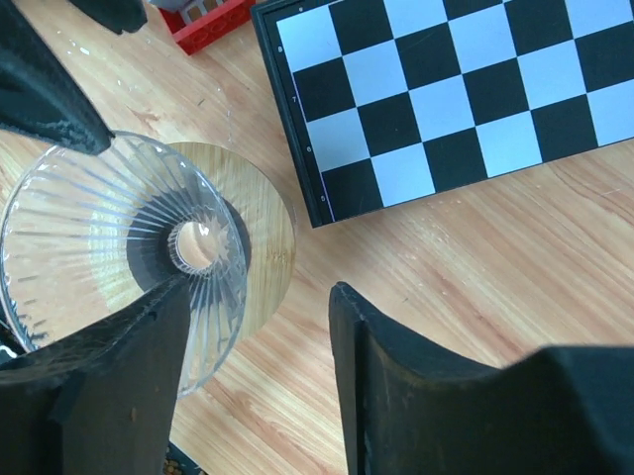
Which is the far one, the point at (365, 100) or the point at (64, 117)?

Between the point at (365, 100) and the point at (64, 117), the one lying at greater depth is the point at (365, 100).

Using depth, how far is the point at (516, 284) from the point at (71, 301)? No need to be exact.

A straight line from the point at (516, 284) to the point at (71, 301) would be 0.31 m long.

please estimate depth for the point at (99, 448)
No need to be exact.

The camera is separated from the point at (99, 448) by 0.07 m.

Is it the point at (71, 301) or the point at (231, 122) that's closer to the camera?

Comparing the point at (71, 301) and the point at (231, 122), the smaller distance from the camera belongs to the point at (71, 301).

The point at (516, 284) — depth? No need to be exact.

Along the camera's viewing axis, the point at (516, 284) is 0.34 m out.

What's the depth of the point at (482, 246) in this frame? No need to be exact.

The distance from the camera to the point at (482, 246) is 0.34 m.

